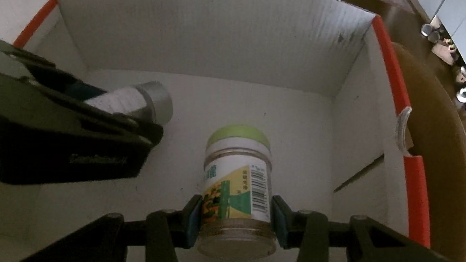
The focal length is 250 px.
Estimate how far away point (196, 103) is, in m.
0.23
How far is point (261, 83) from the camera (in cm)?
24.0
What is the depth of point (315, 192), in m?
0.20
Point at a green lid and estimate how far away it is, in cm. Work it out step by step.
Pixel: (246, 131)
Opposite edges: (211, 135), (266, 137)
Span in the image = sqrt((266 - 211)**2 + (137 - 135)**2) = 55 px
Actual span ~ 3.3 cm
Depth = focal length * actual span / span in the image = 250 * 3.3 / 55 = 15.0 cm
